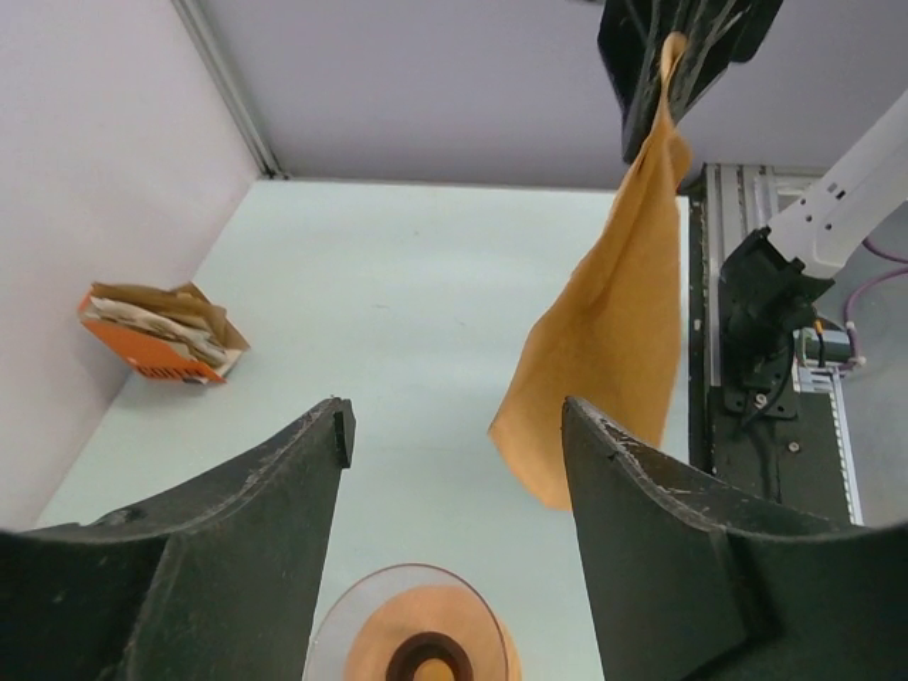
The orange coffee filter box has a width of 16.2 centimetres.
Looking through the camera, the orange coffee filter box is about 62.2 centimetres away.
